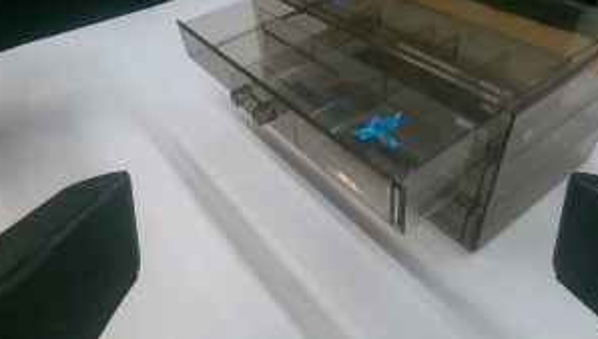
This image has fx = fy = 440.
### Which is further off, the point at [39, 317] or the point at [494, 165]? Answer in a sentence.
The point at [494, 165] is further.

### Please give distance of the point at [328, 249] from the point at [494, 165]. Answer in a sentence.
I'd say 11.1 centimeters.

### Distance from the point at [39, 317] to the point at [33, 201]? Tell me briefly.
Just about 31.7 centimeters.

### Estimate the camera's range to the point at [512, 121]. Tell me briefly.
Maybe 19.7 centimeters.

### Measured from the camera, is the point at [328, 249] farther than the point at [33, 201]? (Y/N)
N.

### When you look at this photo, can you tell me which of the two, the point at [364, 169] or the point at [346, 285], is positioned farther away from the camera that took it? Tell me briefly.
the point at [346, 285]

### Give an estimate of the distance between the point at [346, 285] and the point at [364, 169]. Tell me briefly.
approx 9.2 centimeters

